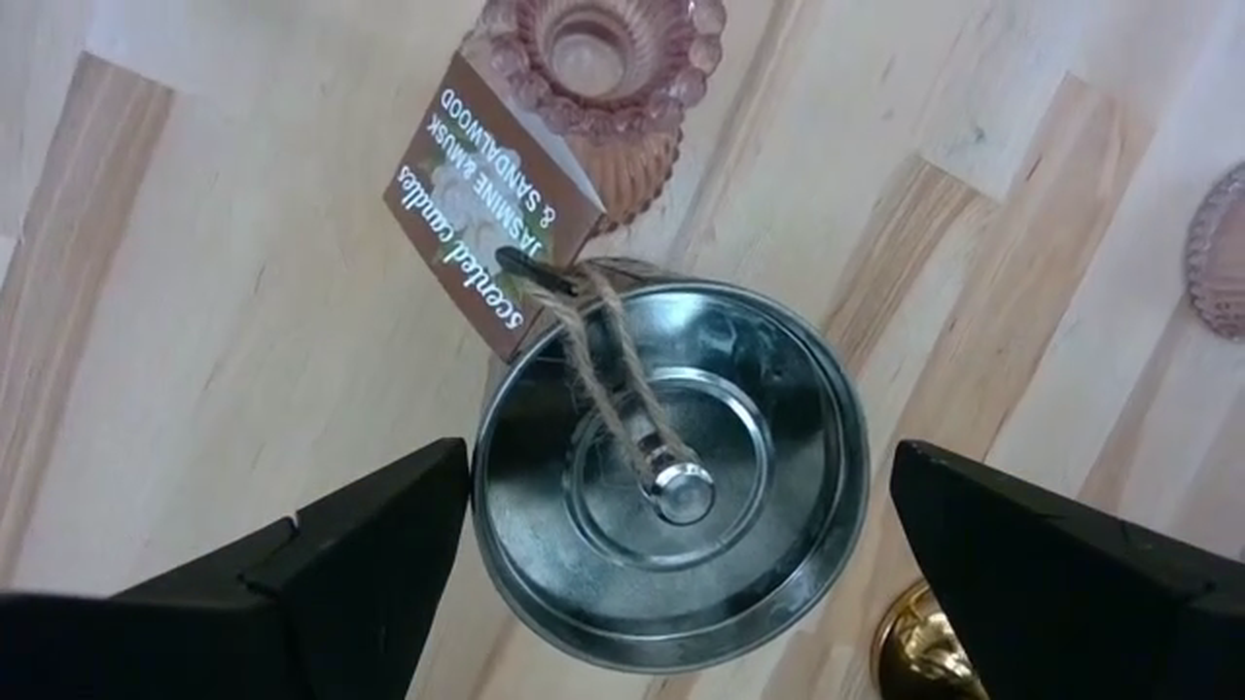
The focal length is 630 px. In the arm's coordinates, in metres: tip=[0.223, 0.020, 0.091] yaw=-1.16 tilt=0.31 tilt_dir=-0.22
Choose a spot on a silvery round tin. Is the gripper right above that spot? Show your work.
Silvery round tin: at (672, 477)
Going straight down, the gripper lands at: (686, 465)
Offset right in the image ≈ -0.006 m
Offset up in the image ≈ 0.001 m
Image right, in the arm's axes = (cos(yaw), sin(yaw)) = (cos(-1.16), sin(-1.16)) = (0.399, -0.917)
Image up, in the arm's axes = (-sin(yaw), cos(yaw)) = (0.917, 0.399)
Move = offset right * image right + offset up * image up = -0.006 * (0.399, -0.917) + 0.001 * (0.917, 0.399) = (-0.001, 0.006) m
New position = tip + move = (0.223, 0.020) + (-0.001, 0.006) = (0.222, 0.026) m
Length of the move = sqrt((-0.001)^2 + 0.006^2) = 0.006 m
Lined up (within 0.02 m)? 0.006 < 0.02, so yes
